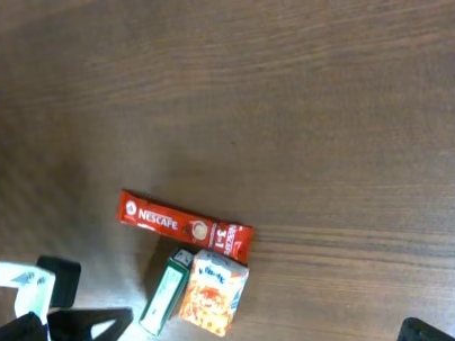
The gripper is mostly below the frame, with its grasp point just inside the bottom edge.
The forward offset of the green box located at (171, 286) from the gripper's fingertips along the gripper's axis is twenty-three centimetres.
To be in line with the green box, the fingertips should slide five centimetres left.
